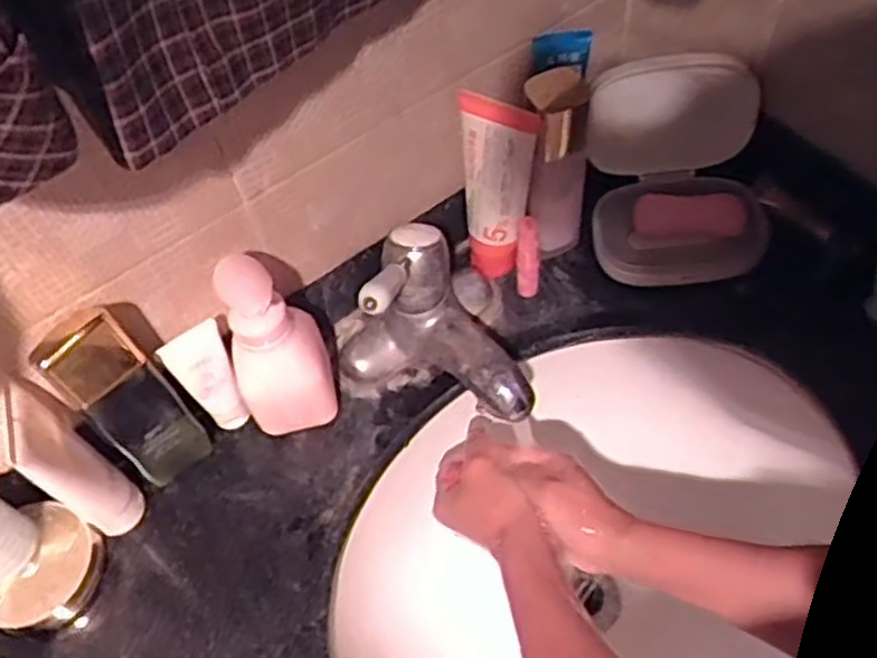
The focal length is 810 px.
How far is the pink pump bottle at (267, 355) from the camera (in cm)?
55.9
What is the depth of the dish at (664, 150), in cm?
64.3
